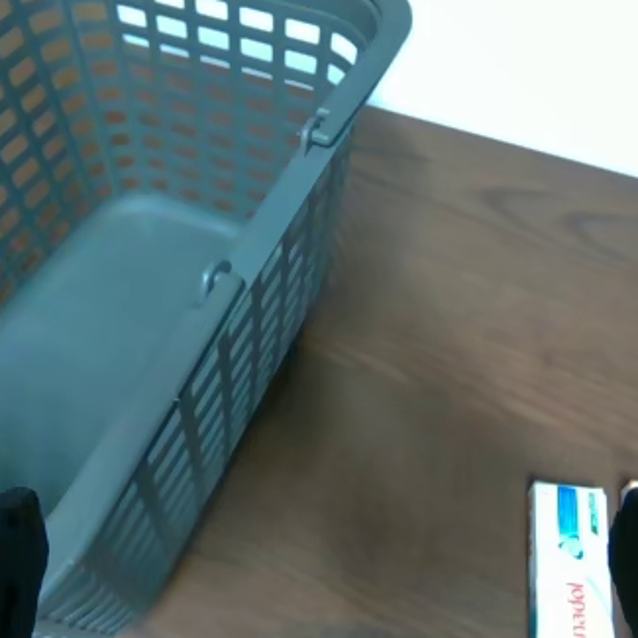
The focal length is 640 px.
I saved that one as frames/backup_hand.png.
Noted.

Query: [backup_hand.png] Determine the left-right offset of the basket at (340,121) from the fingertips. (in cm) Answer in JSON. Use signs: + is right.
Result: {"right_cm": 0.8}
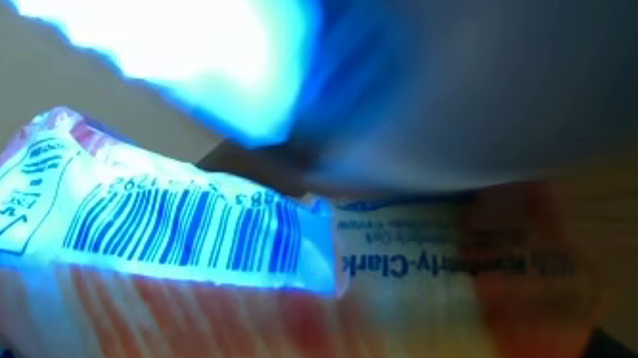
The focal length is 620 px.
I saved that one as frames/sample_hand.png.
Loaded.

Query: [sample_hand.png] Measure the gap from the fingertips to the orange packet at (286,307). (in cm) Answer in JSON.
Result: {"result_cm": 3.2}
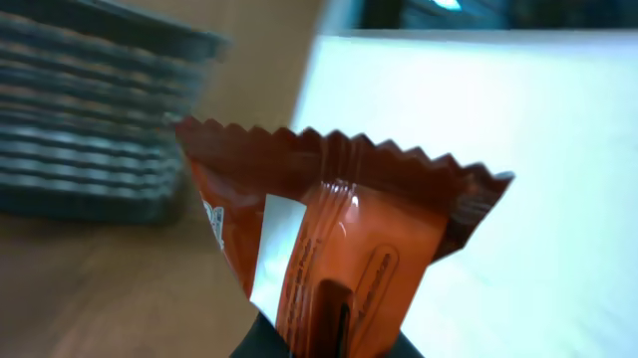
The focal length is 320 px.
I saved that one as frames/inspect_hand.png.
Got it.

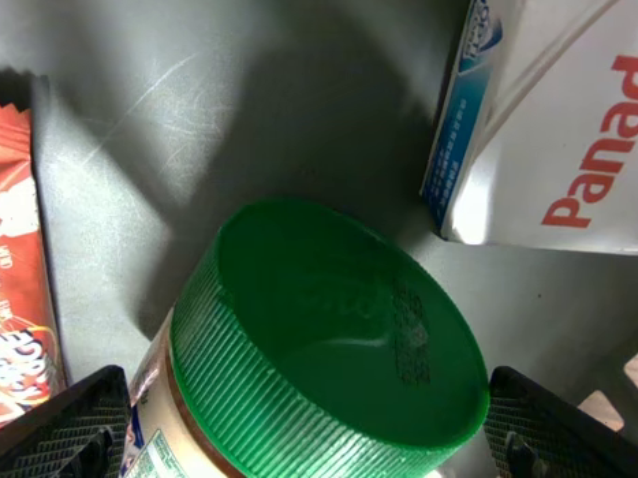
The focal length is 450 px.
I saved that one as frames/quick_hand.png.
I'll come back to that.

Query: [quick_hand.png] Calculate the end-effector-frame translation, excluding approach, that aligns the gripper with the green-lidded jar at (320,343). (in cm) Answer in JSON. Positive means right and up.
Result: {"right_cm": 0.4, "up_cm": 2.1}
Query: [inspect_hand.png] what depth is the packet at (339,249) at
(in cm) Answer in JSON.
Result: {"result_cm": 6.8}
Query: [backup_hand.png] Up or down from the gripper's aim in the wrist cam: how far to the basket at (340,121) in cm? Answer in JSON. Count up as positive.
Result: {"up_cm": 1.3}
